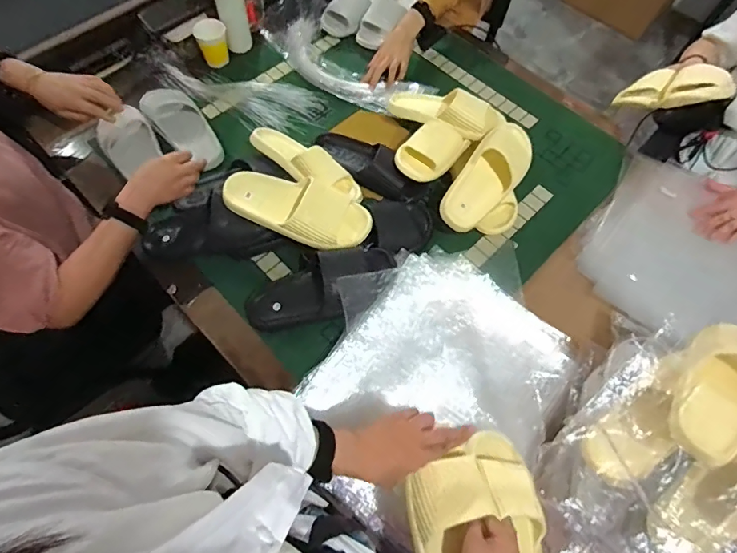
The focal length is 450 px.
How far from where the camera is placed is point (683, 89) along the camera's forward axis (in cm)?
88.7

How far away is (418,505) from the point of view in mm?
563

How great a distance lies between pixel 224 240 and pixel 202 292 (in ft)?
0.342

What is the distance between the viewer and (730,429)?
0.543m

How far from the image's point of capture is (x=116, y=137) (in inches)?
35.23

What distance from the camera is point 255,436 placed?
43.6cm

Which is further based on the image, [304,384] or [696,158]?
[696,158]

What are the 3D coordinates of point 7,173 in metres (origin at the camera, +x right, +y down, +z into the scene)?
(-0.600, -0.171, 0.745)

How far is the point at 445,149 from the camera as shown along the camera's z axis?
33.89 inches

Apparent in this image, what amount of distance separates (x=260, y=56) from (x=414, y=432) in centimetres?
96.5

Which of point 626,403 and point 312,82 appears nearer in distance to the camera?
point 626,403

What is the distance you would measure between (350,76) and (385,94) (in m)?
0.101

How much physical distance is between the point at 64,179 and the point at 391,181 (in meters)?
0.641

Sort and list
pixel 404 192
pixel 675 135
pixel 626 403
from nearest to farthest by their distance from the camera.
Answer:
pixel 626 403 < pixel 404 192 < pixel 675 135

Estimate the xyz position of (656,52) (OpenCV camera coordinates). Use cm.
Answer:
(123.3, -95.8, 191.8)

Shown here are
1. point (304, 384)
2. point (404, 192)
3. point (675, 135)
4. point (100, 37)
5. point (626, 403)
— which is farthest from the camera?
point (675, 135)

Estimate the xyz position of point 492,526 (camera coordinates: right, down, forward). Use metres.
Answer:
(0.148, 0.300, 0.537)

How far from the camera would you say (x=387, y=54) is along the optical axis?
101.9cm

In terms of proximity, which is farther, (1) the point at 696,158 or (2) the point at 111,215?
(1) the point at 696,158

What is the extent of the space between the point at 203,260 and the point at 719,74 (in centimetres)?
106.5

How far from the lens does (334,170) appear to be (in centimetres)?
86.9

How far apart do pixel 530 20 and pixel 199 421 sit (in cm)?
217.3

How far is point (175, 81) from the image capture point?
3.332ft
